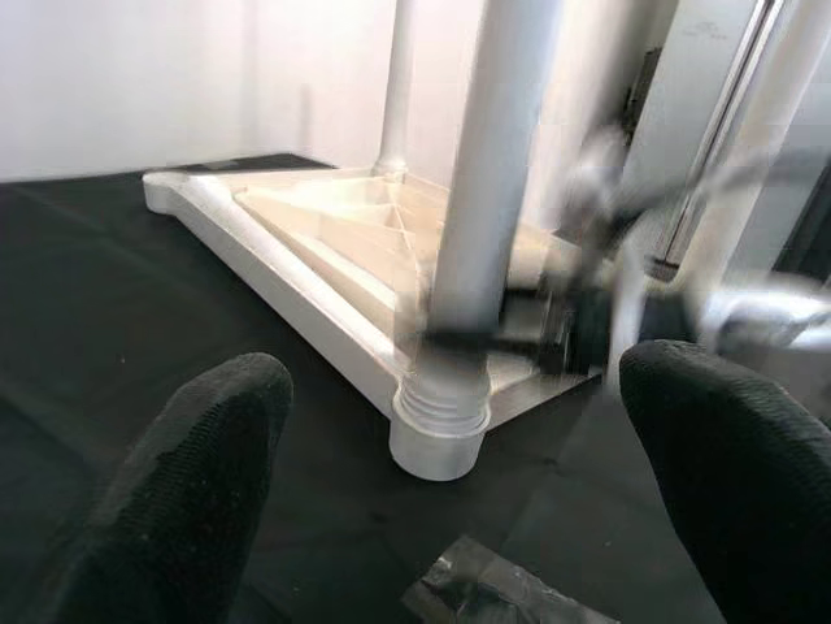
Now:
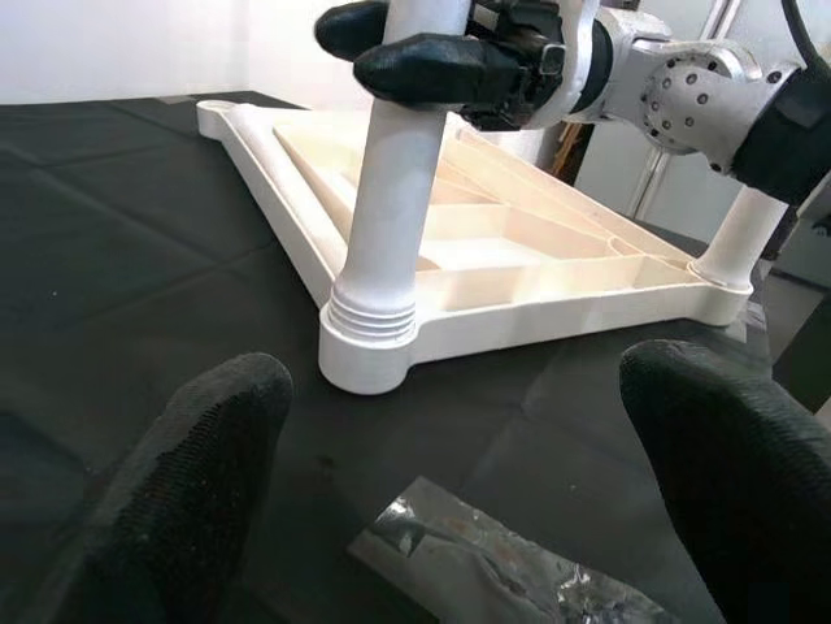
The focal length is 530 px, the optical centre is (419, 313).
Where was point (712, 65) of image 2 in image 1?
moved
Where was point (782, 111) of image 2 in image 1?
moved
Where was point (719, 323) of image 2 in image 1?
hidden
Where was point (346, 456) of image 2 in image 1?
[395, 513]
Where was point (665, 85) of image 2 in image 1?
moved
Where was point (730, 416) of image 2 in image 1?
on the gripper
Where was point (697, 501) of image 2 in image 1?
on the gripper
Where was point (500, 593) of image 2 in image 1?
out of view
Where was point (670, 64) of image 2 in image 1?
moved
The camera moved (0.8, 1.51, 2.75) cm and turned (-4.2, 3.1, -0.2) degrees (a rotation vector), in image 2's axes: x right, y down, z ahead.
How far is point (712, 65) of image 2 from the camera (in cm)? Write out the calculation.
In image 1: it moved, so can't triangulate
Depth ≈ 26.4 cm
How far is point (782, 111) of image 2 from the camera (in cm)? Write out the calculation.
In image 1: it moved, so can't triangulate
Depth ≈ 24.4 cm
